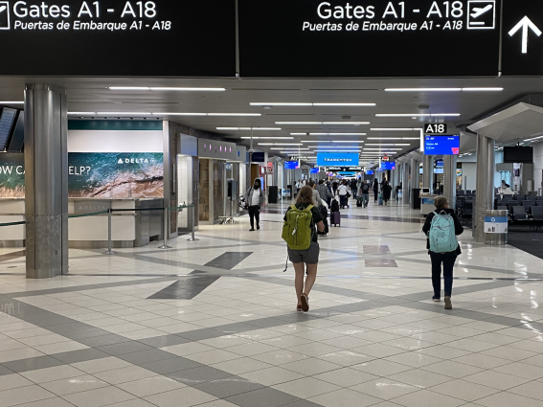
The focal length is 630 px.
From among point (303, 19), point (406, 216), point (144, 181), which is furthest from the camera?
point (406, 216)

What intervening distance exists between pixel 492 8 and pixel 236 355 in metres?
3.89

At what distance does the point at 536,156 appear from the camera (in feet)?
106

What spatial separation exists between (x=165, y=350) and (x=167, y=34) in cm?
318

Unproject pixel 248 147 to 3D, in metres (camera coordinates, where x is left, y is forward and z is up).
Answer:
(1.16, 33.27, 2.90)

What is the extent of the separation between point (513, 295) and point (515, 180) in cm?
3123

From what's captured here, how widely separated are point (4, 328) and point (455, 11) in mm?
6015

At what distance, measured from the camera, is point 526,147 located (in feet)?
104

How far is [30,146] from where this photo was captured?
37.5ft

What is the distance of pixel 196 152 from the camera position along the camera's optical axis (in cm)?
2177

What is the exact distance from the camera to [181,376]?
18.2 feet

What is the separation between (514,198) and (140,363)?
2375cm

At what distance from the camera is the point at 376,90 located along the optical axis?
1202cm

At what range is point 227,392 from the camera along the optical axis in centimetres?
509

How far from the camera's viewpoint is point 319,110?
1615 cm

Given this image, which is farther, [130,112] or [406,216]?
[406,216]

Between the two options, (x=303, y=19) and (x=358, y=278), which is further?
(x=358, y=278)

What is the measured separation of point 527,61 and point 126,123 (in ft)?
53.7

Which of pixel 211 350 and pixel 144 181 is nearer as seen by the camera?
pixel 211 350

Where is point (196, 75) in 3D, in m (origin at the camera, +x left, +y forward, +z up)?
(0.57, 4.95, 0.99)

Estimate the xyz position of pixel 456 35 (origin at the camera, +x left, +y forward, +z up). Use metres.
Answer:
(-1.38, 4.61, 1.25)

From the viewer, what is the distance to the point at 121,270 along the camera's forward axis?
1235 cm

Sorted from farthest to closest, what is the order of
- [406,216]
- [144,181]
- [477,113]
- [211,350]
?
1. [406,216]
2. [144,181]
3. [477,113]
4. [211,350]
